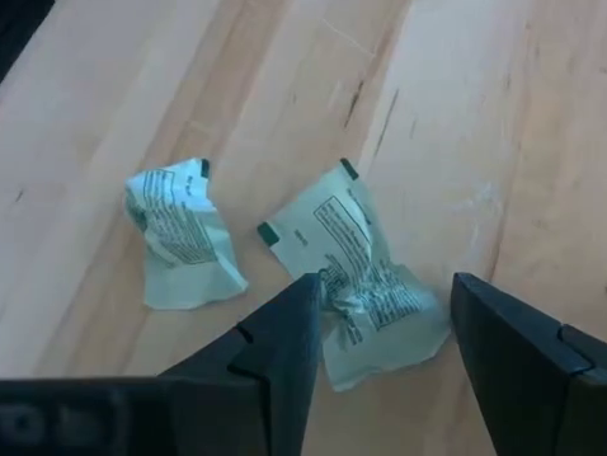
* **L/R of the pale green packet at (324,238) w.r.t. gripper:** Left
* **gripper approach distance the pale green packet at (324,238):** 0.5 inches
